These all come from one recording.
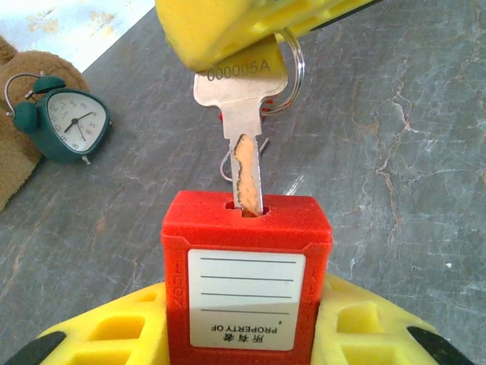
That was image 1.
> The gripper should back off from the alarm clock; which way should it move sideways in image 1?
Right
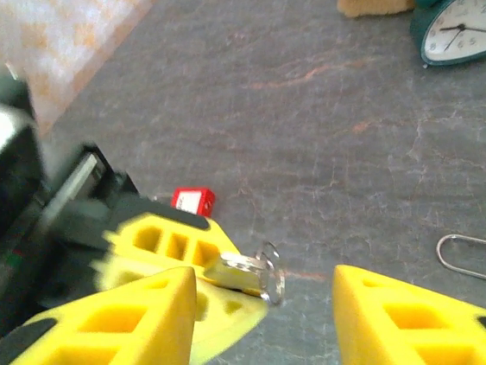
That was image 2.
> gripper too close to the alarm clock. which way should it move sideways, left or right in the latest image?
Left
